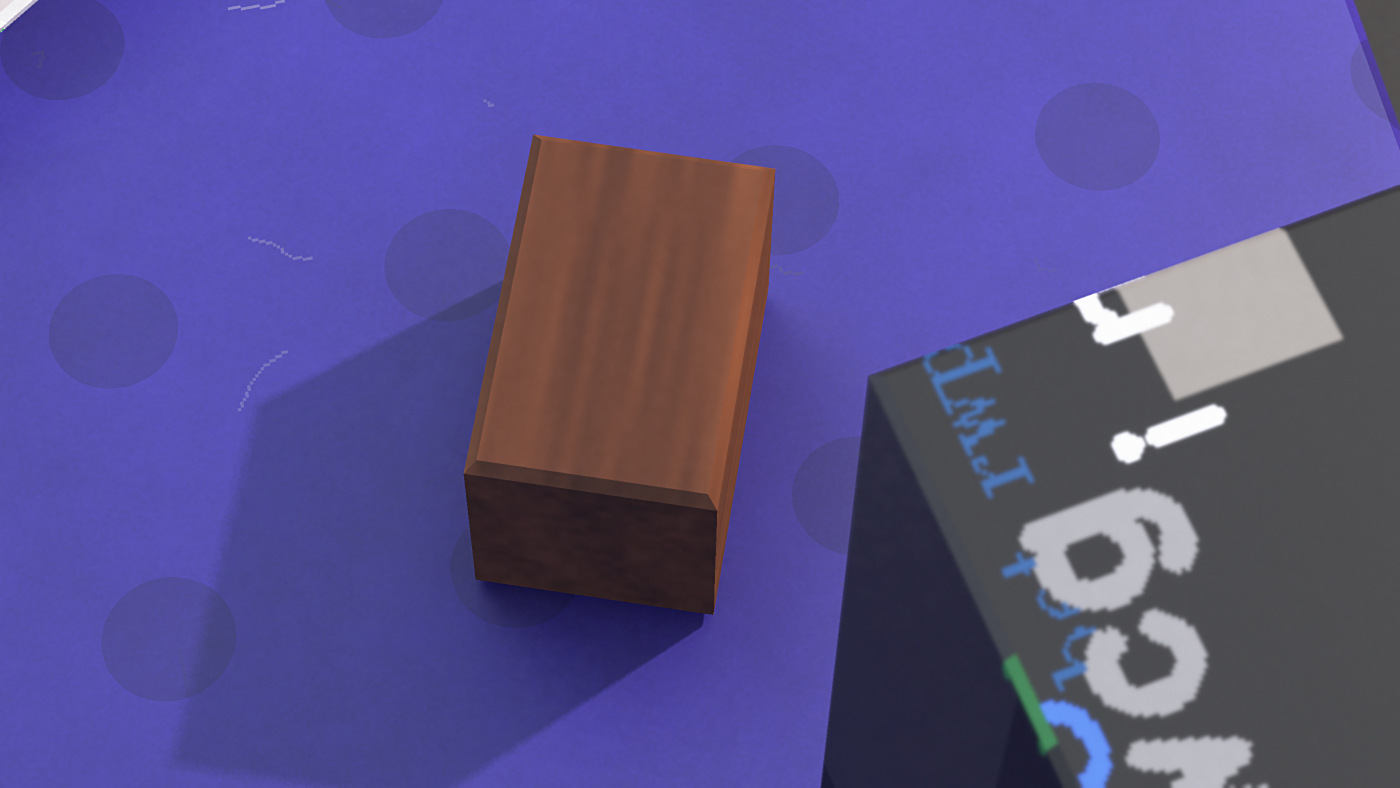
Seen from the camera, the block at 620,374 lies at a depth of 0.472 m.
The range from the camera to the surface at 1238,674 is 0.247 m.
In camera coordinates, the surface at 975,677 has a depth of 0.258 m.
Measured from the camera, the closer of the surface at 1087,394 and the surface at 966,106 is the surface at 1087,394.
